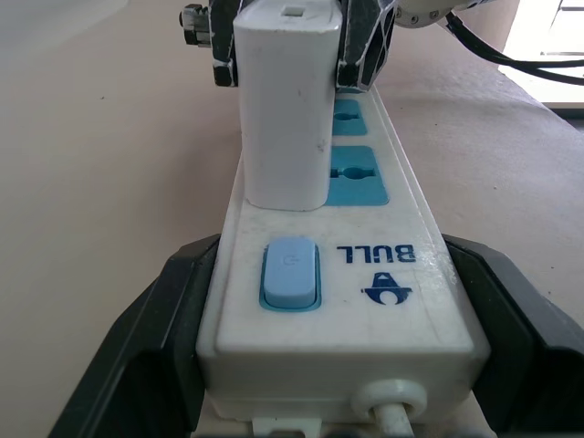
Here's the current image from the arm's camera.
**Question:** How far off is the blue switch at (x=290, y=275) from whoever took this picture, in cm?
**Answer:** ~8.0 cm

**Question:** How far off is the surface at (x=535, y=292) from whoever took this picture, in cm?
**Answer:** ~6.8 cm

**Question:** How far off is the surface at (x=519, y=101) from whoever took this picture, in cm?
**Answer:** ~23.9 cm

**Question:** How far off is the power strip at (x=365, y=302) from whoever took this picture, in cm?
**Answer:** ~7.7 cm

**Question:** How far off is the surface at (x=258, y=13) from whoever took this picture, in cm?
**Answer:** ~8.1 cm

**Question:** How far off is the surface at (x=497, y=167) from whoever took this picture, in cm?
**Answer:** ~18.0 cm

